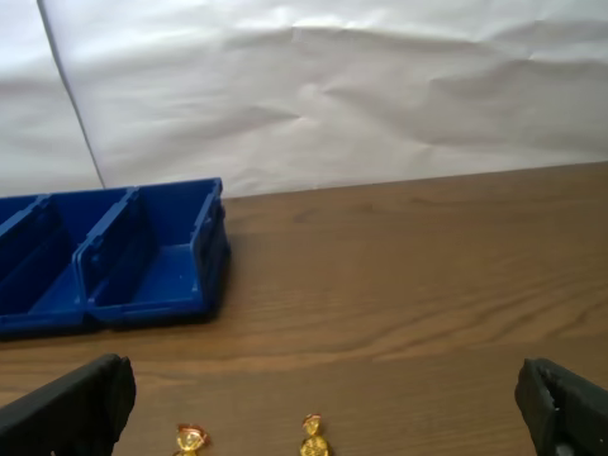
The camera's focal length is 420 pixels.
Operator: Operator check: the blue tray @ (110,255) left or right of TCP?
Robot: left
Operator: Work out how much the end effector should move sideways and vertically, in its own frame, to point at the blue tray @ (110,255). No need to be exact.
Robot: left 0.21 m; down 0.13 m
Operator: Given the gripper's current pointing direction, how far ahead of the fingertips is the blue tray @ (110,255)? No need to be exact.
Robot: 0.25 m
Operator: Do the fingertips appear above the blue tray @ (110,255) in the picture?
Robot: no
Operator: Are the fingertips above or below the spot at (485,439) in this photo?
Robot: above
